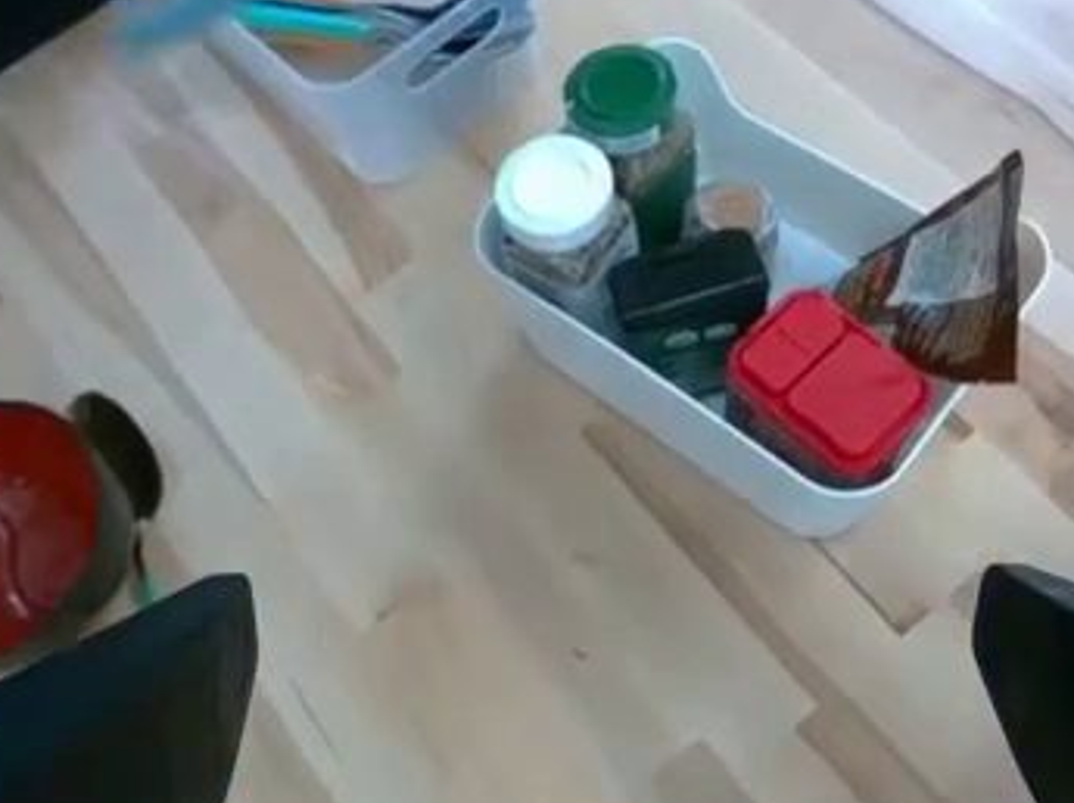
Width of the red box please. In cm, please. 6.7
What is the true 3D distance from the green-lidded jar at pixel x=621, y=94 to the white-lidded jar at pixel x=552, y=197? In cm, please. 5.3
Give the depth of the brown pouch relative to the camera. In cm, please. 37.5
